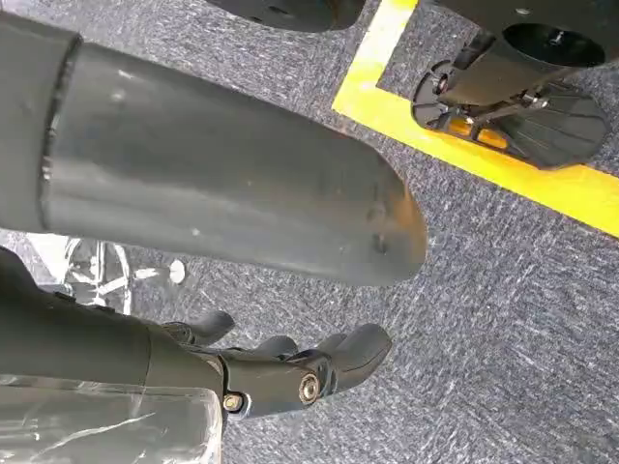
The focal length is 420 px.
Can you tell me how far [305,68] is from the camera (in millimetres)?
765

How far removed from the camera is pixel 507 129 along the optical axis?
1.827ft

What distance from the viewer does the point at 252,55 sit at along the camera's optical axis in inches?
32.74

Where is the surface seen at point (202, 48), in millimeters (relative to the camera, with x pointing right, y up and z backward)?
(-237, 405, -907)

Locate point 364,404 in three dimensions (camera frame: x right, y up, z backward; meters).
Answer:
(0.086, -0.278, -0.677)

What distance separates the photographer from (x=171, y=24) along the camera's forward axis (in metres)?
0.964

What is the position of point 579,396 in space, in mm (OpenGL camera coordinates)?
(325, -200, -526)

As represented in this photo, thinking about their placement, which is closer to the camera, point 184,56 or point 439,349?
point 439,349

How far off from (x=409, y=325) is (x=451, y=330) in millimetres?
60

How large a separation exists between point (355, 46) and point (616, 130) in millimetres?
396

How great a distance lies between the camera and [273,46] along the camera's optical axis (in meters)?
0.805

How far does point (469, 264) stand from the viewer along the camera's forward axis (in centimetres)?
60.2

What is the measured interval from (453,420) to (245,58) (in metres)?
0.743

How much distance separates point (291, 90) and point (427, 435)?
2.027 ft

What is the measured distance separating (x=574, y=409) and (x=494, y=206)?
267mm

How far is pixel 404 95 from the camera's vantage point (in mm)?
666

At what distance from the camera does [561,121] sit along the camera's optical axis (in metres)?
0.530

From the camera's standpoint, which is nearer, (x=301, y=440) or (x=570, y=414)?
(x=570, y=414)

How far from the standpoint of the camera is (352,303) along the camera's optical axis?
69.6 cm

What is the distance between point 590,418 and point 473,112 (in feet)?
1.312

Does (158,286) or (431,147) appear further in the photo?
(158,286)
